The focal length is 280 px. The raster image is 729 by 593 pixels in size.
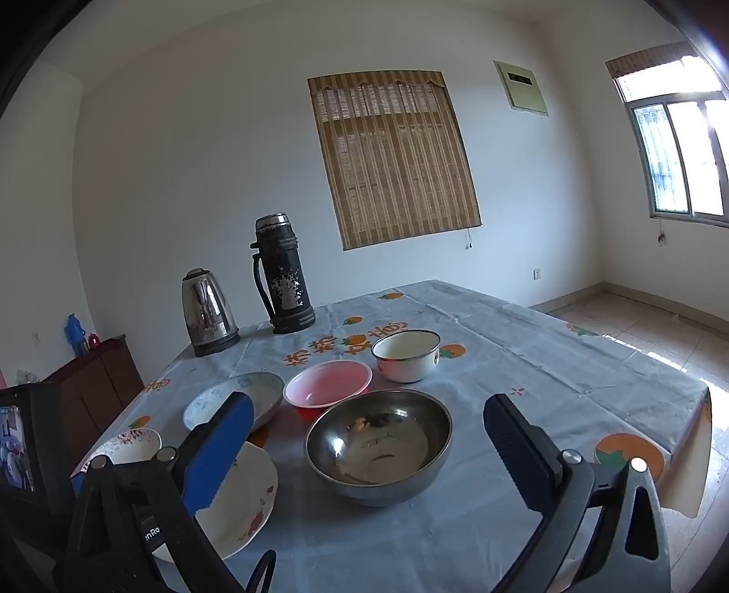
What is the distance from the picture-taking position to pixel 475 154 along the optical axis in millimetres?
2012

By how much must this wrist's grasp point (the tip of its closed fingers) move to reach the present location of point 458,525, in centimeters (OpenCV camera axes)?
(7.1, 13.1, 3.8)

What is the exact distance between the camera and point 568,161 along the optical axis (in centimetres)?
213.1

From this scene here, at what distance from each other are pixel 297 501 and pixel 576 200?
3410 millimetres

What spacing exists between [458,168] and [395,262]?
3.226 feet

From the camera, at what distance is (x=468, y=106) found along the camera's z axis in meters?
1.889

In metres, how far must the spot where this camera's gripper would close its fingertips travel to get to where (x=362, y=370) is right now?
0.244

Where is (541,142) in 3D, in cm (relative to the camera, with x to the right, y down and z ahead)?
(177.2, -175.5, 204.6)

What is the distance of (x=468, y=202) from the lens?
2.107 meters

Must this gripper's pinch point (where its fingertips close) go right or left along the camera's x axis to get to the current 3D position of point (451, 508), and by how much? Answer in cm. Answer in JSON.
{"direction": "right", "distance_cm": 6.9}

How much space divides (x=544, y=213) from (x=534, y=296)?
2.780ft

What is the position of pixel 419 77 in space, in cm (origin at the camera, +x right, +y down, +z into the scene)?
(46.1, -208.1, 177.5)

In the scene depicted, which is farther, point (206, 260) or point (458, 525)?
point (206, 260)

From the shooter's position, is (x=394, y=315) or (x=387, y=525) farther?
(x=394, y=315)

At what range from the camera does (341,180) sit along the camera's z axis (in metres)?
1.941

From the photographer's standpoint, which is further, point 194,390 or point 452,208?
point 452,208

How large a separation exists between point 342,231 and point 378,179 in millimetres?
496

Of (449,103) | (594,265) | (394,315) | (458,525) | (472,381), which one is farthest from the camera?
(594,265)

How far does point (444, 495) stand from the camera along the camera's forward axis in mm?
201

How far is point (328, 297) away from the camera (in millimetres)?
2102

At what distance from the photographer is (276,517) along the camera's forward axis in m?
0.202

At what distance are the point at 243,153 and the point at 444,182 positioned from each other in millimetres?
1619

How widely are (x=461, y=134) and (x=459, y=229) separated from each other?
866mm

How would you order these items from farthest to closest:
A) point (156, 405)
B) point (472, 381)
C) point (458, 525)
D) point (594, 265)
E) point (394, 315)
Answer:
point (594, 265), point (394, 315), point (156, 405), point (472, 381), point (458, 525)

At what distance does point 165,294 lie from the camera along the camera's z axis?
1.867m

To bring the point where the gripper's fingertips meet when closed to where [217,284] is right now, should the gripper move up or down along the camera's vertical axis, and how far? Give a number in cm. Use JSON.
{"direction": "up", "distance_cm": 12.7}

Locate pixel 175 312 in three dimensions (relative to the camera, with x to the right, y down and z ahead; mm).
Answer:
(-1584, -16, 1916)
